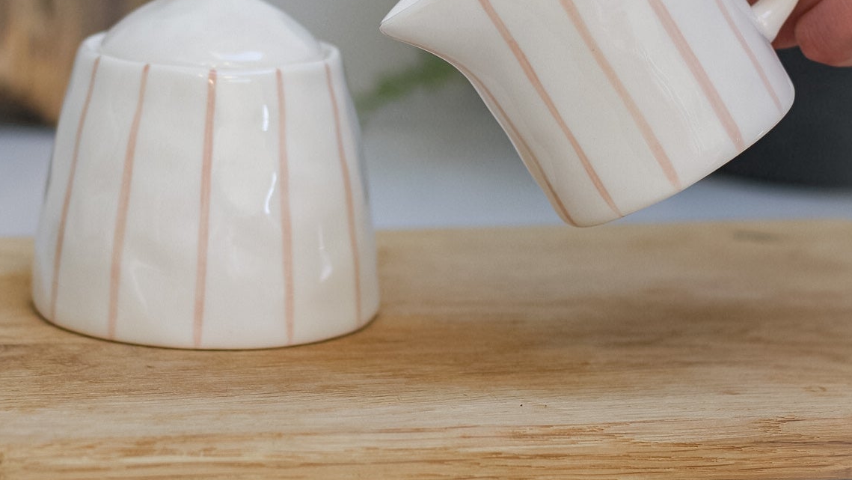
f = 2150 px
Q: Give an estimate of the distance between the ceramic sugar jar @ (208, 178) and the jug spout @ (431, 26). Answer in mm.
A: 70 millimetres
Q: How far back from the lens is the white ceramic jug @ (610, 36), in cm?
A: 50.6 centimetres
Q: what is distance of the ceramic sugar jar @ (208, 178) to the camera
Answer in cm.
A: 53.3 centimetres
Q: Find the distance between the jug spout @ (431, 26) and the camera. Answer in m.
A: 0.512 metres
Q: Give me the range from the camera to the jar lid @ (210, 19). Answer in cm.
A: 55.3 centimetres
